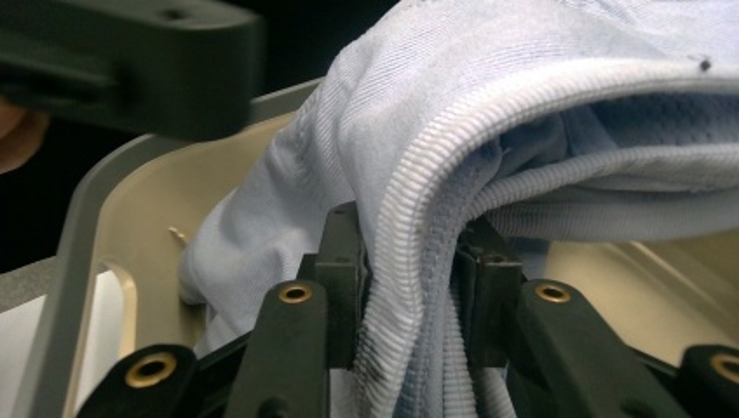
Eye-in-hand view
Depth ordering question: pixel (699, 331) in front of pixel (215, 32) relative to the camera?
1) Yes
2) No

2)

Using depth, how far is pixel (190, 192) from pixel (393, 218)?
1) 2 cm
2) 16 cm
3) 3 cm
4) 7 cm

2)

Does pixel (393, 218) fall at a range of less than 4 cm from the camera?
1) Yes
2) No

2)

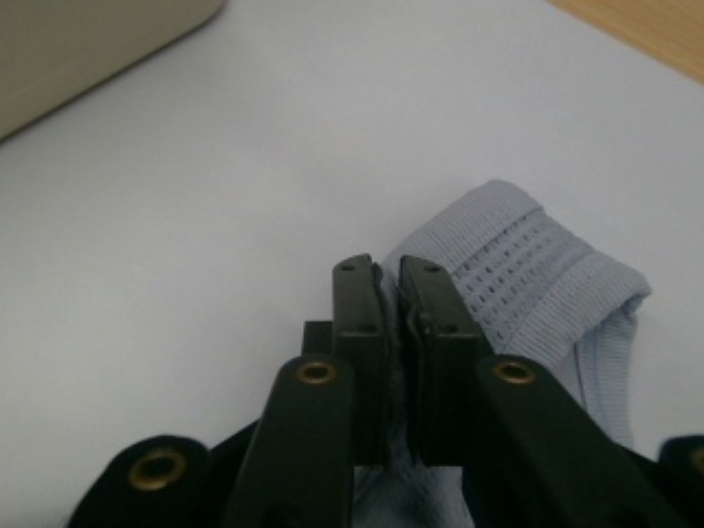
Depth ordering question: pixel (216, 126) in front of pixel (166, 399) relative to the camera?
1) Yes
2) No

2)

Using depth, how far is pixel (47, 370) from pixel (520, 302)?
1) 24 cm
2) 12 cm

2)

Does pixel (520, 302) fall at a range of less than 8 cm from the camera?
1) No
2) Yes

1)

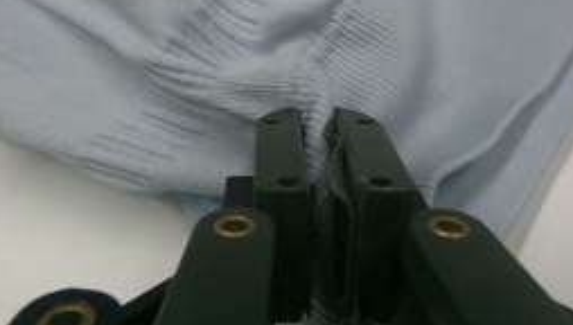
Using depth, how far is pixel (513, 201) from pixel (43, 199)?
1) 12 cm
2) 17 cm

1)

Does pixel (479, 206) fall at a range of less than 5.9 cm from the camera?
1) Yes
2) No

2)

